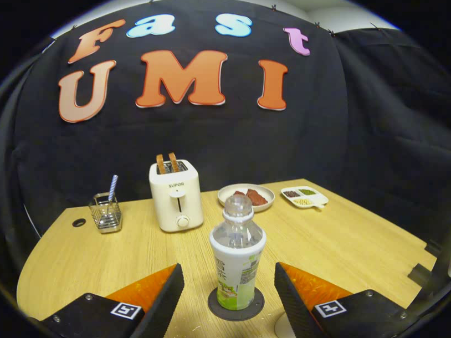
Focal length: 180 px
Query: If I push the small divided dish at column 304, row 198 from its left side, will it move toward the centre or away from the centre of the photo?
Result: away from the centre
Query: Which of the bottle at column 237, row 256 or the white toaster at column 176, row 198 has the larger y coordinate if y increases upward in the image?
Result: the white toaster
